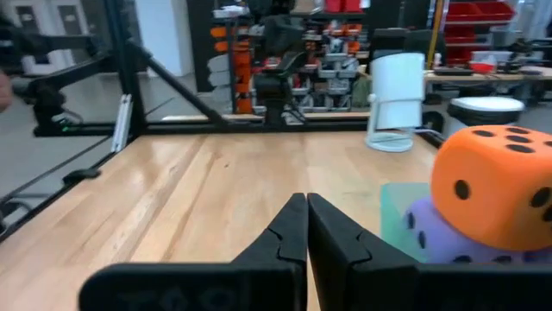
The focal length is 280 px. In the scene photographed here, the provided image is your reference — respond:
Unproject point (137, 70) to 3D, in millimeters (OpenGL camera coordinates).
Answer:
(-345, 212, -681)

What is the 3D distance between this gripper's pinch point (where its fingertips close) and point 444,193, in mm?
188

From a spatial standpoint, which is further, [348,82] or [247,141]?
[348,82]

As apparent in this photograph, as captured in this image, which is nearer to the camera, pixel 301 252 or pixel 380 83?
pixel 301 252

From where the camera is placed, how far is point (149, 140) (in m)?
0.693

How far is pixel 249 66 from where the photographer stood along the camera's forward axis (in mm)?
2531

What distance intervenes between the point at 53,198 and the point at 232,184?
29.2 cm

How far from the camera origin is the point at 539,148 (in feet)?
0.665

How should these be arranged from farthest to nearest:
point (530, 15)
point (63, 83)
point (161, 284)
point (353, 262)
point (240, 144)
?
point (530, 15) → point (63, 83) → point (240, 144) → point (353, 262) → point (161, 284)

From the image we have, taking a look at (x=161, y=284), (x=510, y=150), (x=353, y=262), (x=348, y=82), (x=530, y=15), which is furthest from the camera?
(x=530, y=15)

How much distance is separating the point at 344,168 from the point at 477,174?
331 millimetres

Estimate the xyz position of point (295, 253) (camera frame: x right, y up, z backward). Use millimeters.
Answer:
(4, -21, -60)

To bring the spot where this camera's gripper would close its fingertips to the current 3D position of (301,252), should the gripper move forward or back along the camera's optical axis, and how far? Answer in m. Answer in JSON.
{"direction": "back", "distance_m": 0.048}

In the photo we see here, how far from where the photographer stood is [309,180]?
0.497m

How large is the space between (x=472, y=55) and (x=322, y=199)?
118.96 inches

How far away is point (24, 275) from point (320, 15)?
2.198 m

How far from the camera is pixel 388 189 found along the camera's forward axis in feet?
1.105

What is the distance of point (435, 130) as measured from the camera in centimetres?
71.6

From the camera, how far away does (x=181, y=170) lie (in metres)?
0.539

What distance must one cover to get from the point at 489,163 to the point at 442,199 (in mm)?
55

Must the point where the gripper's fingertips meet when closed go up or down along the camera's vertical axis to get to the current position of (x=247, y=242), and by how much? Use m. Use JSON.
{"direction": "down", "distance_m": 0.091}

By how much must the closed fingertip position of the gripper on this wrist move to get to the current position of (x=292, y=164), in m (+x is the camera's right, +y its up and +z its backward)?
(0.019, 0.002, -0.447)

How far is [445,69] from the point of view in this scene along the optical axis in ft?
7.661

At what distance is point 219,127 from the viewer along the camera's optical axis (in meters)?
0.734

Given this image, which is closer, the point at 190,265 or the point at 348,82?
the point at 190,265

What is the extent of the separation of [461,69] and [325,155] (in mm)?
2412

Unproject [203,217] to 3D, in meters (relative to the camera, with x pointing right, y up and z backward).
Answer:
(-0.107, -0.088, -0.402)
